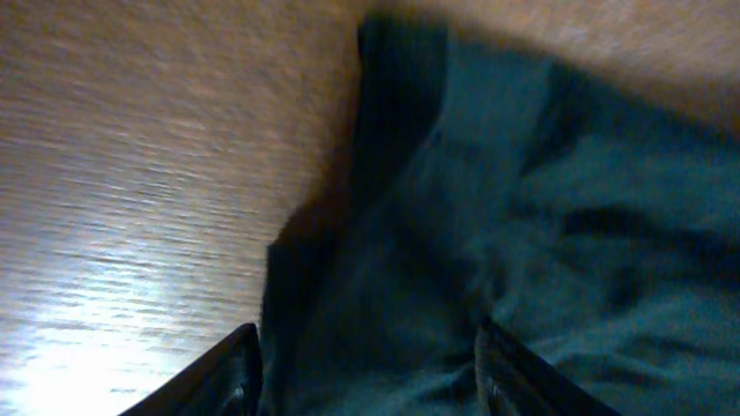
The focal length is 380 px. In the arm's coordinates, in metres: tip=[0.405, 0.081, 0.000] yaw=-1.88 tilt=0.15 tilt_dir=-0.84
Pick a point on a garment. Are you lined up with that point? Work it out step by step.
Garment: pixel (544, 224)
Spot straight below the gripper: (364, 317)
Error right in the picture ≈ 0.050 m
Error up in the picture ≈ 0.025 m
Picture right, in the arm's axes = (cos(yaw), sin(yaw)) = (cos(-1.88), sin(-1.88)) = (-0.304, -0.953)
Picture up, in the arm's axes = (-sin(yaw), cos(yaw)) = (0.953, -0.304)
Move = error right * picture right + error up * picture up = 0.050 * (-0.304, -0.953) + 0.025 * (0.953, -0.304) = (0.009, -0.055) m
Goal = tip + move = (0.405, 0.081) + (0.009, -0.055) = (0.414, 0.026) m
Distance to move = sqrt(0.009^2 + (-0.055)^2) = 0.056 m
Lined up (within 0.02 m)? 0.056 >= 0.02, so no
